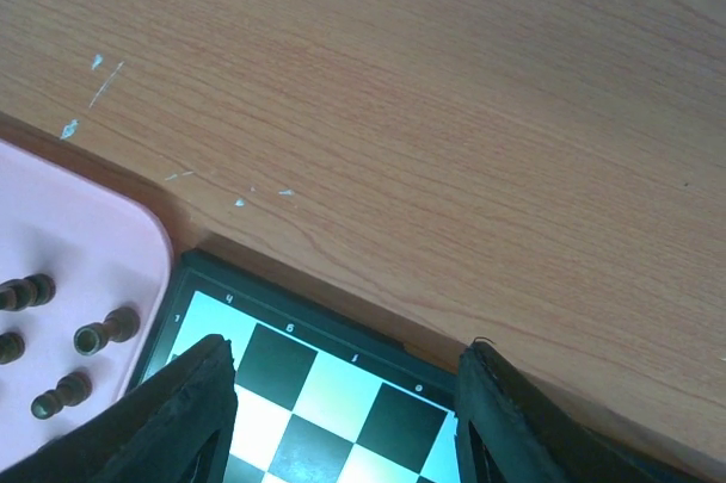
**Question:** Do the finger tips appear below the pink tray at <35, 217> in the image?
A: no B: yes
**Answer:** B

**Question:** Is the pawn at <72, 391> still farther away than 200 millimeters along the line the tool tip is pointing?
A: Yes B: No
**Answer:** B

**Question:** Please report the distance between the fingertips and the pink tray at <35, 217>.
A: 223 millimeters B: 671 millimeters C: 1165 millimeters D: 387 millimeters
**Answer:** A

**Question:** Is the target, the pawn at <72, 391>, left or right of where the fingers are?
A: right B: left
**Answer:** B

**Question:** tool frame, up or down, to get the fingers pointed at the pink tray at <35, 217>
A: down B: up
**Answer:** A

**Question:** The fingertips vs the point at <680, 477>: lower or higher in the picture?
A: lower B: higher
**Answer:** B

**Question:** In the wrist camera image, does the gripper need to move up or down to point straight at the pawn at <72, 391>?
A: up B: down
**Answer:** B

